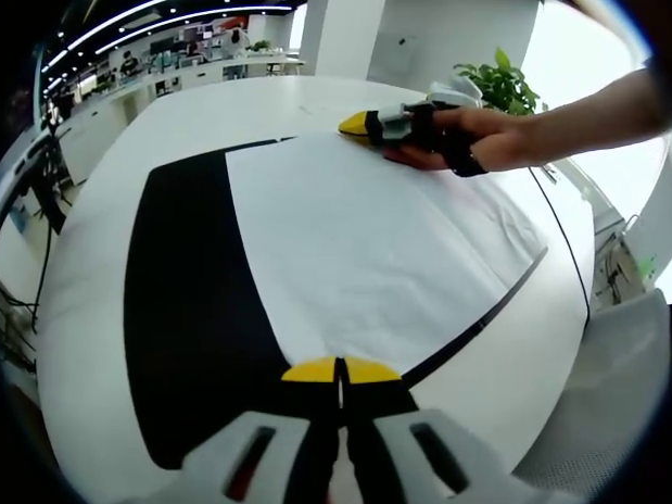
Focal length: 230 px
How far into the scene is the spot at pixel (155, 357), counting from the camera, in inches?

~3.8 in.

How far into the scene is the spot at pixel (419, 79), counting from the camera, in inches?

~85.8 in.

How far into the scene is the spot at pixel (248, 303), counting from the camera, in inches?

~5.3 in.

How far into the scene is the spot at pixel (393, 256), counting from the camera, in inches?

~6.7 in.

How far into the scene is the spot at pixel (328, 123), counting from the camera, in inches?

~13.9 in.

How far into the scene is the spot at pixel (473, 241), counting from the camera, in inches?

~7.7 in.

